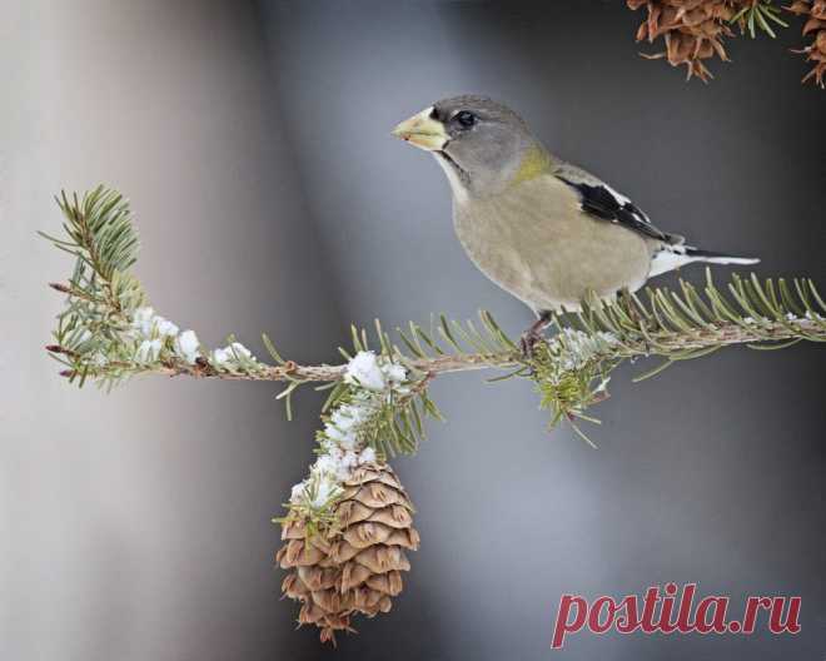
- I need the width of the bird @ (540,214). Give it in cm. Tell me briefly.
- Around 6.4 cm across.
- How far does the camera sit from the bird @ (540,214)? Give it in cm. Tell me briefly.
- Approximately 57.9 cm.
